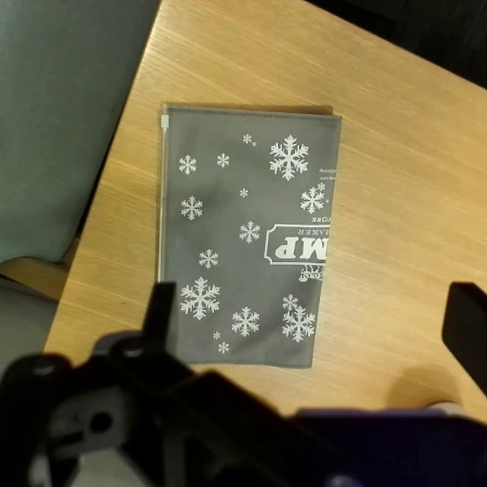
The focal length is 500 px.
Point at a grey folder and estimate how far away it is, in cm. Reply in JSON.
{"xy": [249, 159], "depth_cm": 48.9}
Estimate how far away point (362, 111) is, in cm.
50.3
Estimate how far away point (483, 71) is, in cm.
130.3
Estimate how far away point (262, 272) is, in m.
0.528
